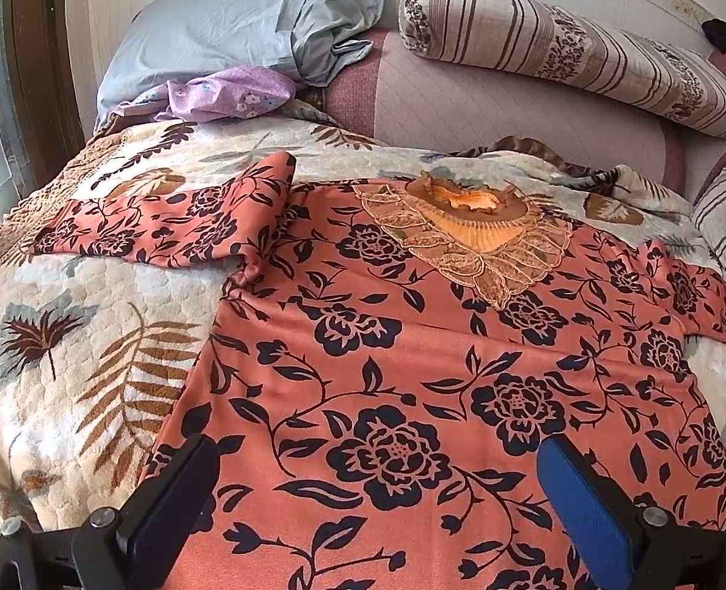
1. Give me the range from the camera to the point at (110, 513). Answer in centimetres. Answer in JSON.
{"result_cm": 6.1}
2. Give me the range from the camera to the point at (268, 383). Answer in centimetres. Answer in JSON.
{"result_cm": 25.7}
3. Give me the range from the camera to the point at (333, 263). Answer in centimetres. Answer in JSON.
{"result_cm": 36.2}
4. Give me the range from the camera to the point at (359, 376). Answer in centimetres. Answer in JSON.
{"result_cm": 26.5}
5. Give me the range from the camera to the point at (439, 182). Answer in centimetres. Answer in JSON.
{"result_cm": 48.9}
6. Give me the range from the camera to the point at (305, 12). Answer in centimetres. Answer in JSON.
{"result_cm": 58.0}
